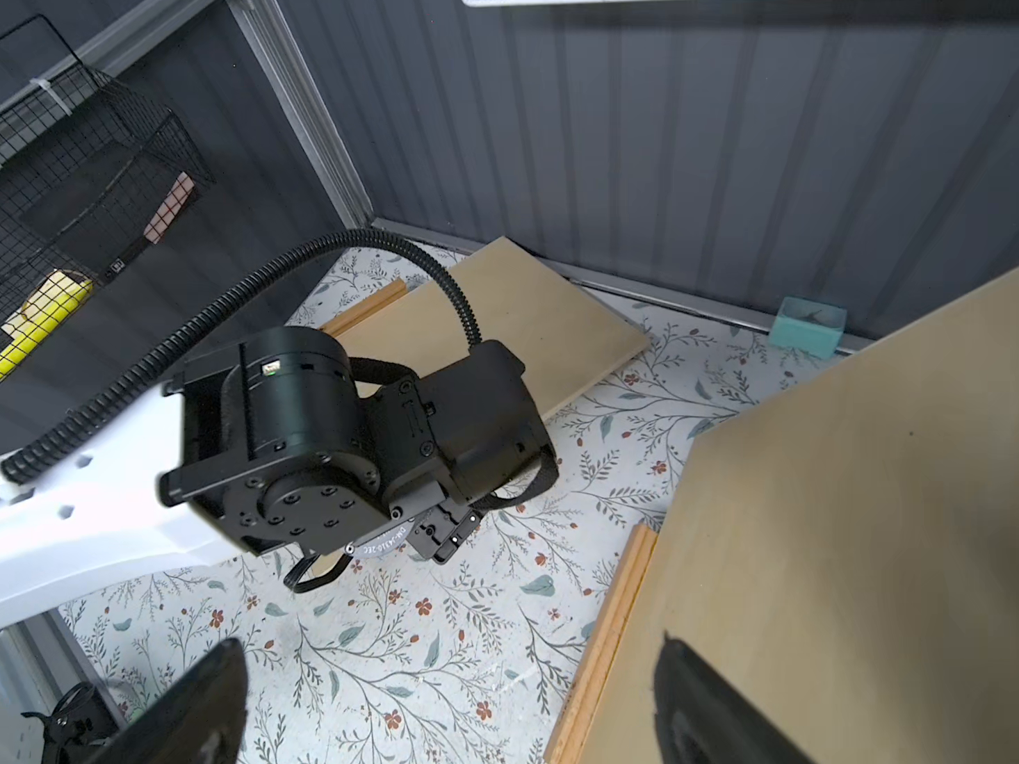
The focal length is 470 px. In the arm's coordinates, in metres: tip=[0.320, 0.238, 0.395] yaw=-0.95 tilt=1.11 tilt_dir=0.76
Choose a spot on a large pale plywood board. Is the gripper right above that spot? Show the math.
Large pale plywood board: pixel (895, 566)
Spot straight below the gripper: (575, 741)
Offset right in the picture ≈ 0.157 m
Offset up in the picture ≈ 0.051 m
Picture right, in the arm's axes = (cos(yaw), sin(yaw)) = (cos(-0.95), sin(-0.95)) = (0.582, -0.813)
Picture up, in the arm's axes = (-sin(yaw), cos(yaw)) = (0.813, 0.582)
Move = offset right × picture right + offset up × picture up = 0.157 × (0.582, -0.813) + 0.051 × (0.813, 0.582) = (0.133, -0.098) m
Goal = tip + move = (0.320, 0.238) + (0.133, -0.098) = (0.453, 0.140) m
Length of the move = √(0.133² + (-0.098)²) = 0.165 m
Lined up (within 0.02 m)? 0.165 ≥ 0.02, so no
